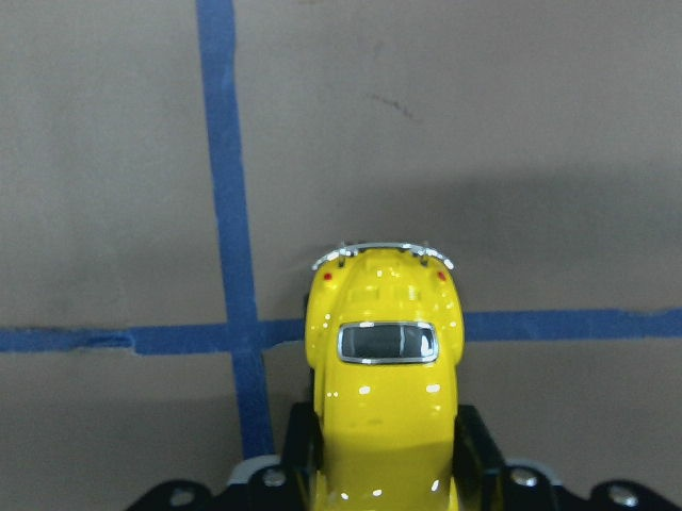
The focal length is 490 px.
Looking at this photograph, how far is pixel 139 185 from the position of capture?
0.157 meters

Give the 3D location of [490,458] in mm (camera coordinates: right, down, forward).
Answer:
(34, 46, 114)

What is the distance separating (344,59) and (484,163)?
0.053 metres

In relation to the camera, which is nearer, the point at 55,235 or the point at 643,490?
the point at 643,490

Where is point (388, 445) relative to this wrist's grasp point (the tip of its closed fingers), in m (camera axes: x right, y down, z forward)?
(-0.001, -0.010, -0.036)

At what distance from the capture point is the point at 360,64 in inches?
5.83

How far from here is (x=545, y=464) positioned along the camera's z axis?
171 mm

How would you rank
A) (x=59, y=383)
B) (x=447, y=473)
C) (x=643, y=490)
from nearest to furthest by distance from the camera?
(x=643, y=490)
(x=447, y=473)
(x=59, y=383)

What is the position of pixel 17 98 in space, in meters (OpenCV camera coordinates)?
(-0.101, -0.050, 0.153)

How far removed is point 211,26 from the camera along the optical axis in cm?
14.7

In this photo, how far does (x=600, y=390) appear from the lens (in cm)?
16.5

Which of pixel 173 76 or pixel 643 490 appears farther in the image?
pixel 173 76

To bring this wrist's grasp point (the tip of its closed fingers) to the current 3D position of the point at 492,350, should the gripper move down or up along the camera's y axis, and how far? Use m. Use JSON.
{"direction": "up", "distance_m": 0.026}

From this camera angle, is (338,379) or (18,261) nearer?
(338,379)

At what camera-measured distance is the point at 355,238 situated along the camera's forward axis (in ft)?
0.519

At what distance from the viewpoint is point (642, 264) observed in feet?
0.515

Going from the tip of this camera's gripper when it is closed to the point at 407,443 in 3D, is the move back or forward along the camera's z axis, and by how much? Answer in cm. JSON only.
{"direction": "back", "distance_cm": 3.2}

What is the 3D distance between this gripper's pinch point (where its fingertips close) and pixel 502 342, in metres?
0.050

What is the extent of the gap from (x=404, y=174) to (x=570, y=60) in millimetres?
59

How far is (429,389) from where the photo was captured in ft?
0.413

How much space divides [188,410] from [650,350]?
157 millimetres

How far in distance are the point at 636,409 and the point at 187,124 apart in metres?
0.175

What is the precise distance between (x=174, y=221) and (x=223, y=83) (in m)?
0.046

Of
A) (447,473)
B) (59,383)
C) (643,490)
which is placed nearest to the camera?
(643,490)

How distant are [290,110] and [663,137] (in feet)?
0.373

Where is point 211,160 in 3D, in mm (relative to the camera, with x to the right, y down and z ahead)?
(-41, -31, 155)

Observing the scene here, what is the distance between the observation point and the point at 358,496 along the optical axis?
10.6cm
